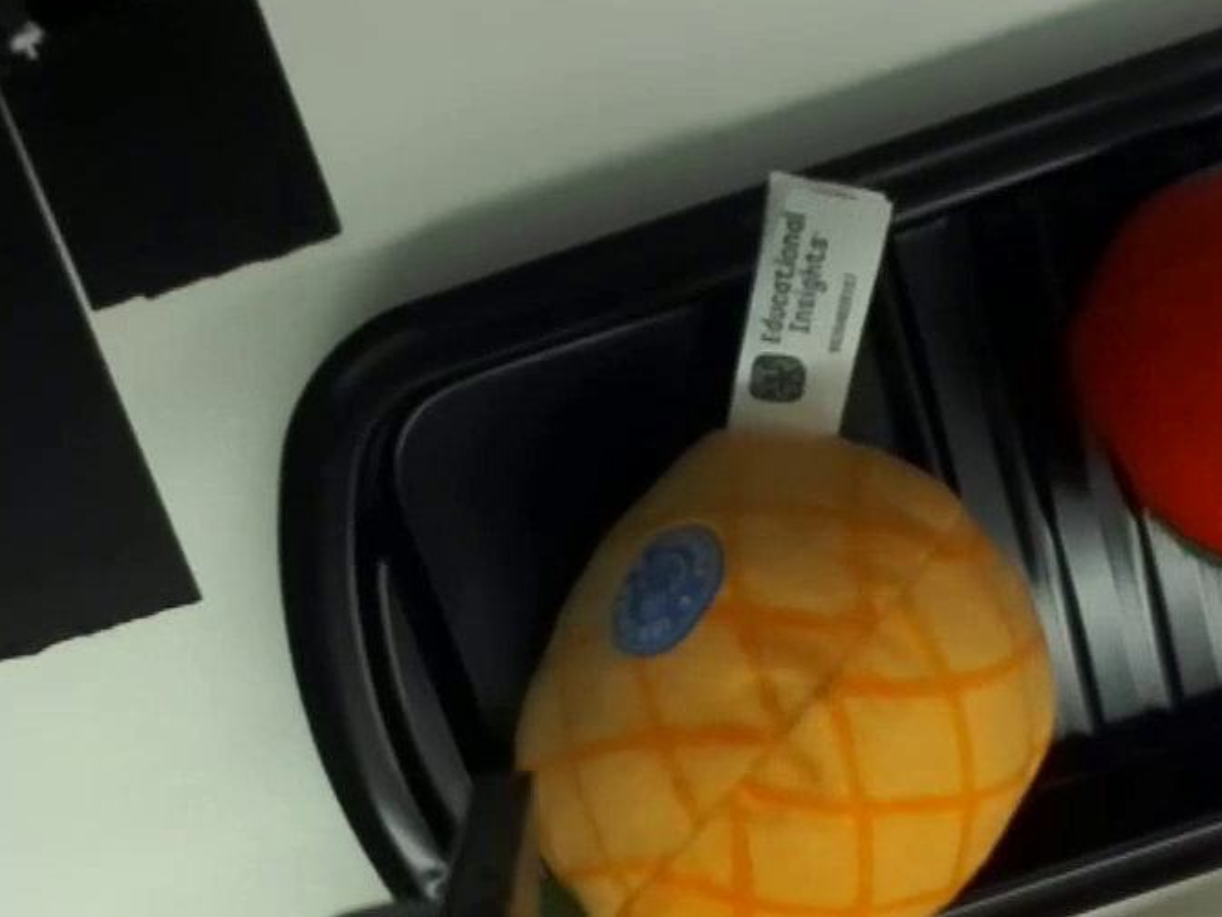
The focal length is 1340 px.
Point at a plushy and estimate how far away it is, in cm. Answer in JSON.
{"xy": [785, 709], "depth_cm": 20.5}
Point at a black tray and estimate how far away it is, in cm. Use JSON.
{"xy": [509, 403], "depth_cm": 25.6}
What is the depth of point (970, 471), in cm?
26.9
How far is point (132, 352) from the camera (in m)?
0.258
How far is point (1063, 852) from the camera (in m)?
0.271
